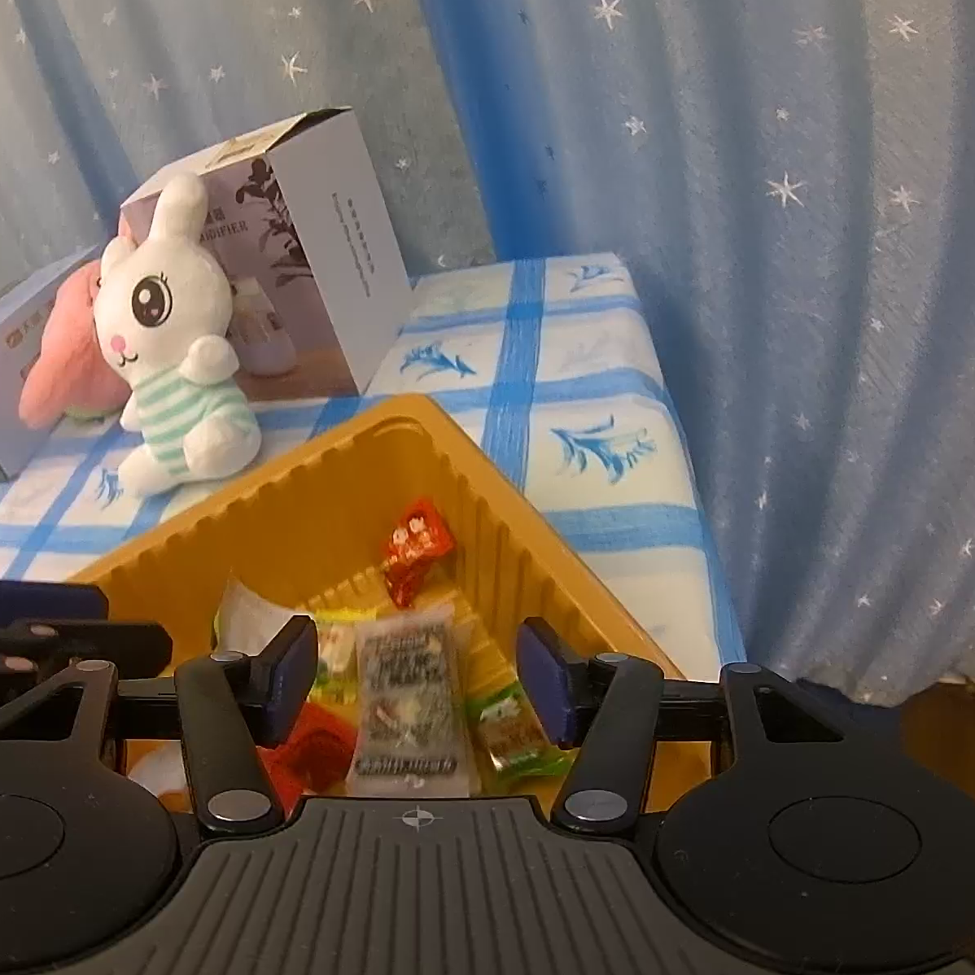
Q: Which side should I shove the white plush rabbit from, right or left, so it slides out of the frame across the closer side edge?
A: Right.
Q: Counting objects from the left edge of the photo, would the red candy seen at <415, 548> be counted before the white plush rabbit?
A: No.
